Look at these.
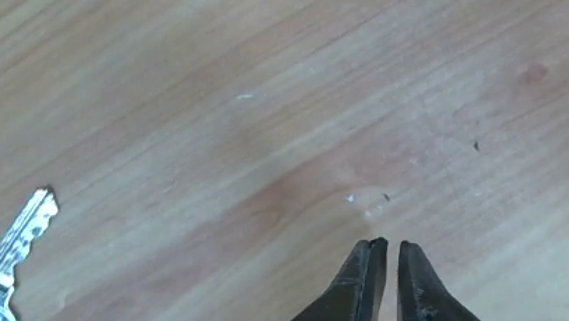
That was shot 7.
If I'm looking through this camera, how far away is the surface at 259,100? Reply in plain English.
Its depth is about 16.9 cm.

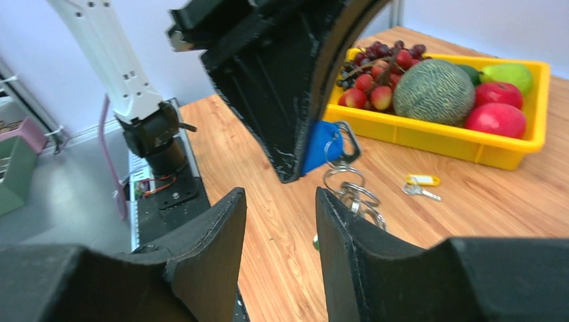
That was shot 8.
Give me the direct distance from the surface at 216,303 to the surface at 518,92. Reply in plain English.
Best guess: 55.1 cm.

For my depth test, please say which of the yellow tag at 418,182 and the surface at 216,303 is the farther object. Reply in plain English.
The farther one is the yellow tag at 418,182.

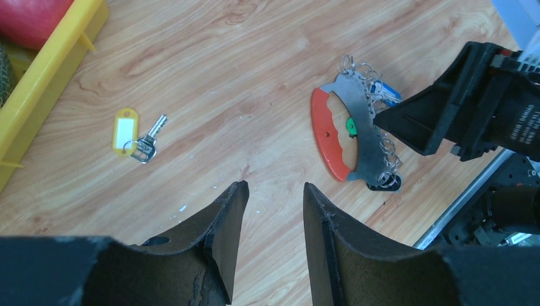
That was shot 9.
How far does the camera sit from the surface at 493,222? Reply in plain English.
Depth: 37.4 cm.

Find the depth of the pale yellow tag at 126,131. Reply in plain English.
27.2 cm from the camera.

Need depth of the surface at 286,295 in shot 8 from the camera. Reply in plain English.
Its depth is about 34.8 cm.

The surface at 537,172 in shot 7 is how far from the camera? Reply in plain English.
Approximately 17.1 cm.

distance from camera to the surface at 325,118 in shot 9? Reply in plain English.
Looks like 33.7 cm.

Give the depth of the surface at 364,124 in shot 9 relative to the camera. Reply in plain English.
It's roughly 35.1 cm from the lens.

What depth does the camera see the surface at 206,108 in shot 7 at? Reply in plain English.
It's about 17.0 cm away.

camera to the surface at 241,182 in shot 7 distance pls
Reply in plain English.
Looks like 17.2 cm.

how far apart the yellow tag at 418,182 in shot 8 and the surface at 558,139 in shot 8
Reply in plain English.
Somewhere around 23.9 cm.

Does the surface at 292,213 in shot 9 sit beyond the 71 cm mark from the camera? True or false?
False

